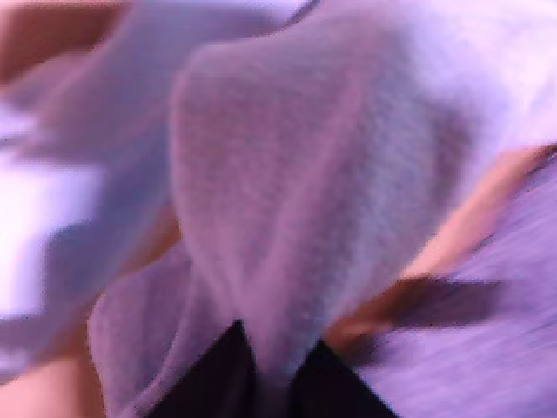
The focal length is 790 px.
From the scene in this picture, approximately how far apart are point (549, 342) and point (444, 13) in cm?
11.6

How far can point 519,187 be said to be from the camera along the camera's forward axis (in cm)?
24.5

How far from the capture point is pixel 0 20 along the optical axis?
19.0 cm

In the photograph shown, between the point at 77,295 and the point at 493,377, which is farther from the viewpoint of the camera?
the point at 493,377

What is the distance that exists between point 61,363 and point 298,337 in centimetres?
12.0

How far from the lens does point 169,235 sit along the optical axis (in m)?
0.213

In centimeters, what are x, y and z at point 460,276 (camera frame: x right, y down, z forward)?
(5.5, 2.0, 24.3)

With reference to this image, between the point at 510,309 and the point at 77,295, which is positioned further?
the point at 510,309

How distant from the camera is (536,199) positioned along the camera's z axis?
241 mm

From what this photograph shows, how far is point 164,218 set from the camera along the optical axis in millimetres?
211

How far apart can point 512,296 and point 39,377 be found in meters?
0.145

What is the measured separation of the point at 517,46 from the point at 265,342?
0.139 meters

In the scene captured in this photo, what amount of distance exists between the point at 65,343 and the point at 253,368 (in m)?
0.114

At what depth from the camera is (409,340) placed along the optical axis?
243 mm

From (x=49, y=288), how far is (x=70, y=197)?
0.025m

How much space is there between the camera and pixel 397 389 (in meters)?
0.245

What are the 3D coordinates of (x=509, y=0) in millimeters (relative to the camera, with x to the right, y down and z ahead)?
(62, -56, 212)

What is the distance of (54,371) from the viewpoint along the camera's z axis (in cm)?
21.3

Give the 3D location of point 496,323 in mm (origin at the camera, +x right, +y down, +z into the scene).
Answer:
(69, 36, 252)

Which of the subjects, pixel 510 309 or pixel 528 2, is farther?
pixel 510 309

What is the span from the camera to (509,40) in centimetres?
21.5
